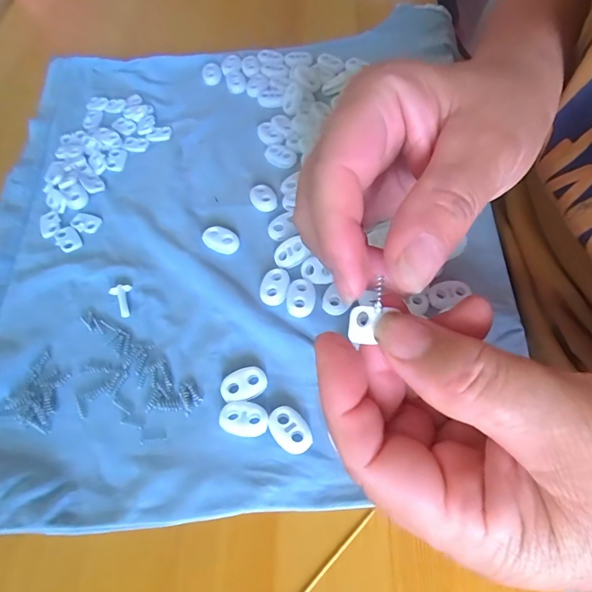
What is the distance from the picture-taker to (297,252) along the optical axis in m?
0.224

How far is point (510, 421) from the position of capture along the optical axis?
0.347 feet

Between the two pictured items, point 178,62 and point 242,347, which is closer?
point 242,347

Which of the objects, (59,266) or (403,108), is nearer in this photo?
(403,108)

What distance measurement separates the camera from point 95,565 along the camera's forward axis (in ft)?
0.547

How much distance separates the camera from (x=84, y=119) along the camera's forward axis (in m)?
0.308

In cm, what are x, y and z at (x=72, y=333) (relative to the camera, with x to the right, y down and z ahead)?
(-12.0, 2.0, 21.8)

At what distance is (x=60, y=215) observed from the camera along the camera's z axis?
0.845 feet

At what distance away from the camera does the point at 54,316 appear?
0.732 ft

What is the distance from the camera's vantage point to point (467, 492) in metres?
0.108

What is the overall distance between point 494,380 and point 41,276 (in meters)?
0.239

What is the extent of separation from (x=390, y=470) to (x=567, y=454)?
0.044 metres

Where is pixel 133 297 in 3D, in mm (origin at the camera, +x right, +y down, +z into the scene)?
(-90, 1, 226)

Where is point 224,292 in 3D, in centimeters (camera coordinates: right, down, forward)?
(-3.9, -0.2, 22.3)

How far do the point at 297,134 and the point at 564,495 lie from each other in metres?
0.244

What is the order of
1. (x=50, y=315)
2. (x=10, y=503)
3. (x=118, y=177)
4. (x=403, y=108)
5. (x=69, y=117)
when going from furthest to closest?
(x=69, y=117) > (x=118, y=177) > (x=50, y=315) > (x=10, y=503) > (x=403, y=108)

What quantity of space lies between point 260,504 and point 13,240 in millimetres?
217

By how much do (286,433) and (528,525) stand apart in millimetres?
101

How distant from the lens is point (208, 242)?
23.8 cm

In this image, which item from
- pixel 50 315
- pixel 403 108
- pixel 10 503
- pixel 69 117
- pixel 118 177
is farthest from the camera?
pixel 69 117

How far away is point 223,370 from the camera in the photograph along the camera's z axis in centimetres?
20.3

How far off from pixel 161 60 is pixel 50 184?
145mm

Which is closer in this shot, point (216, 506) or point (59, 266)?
point (216, 506)
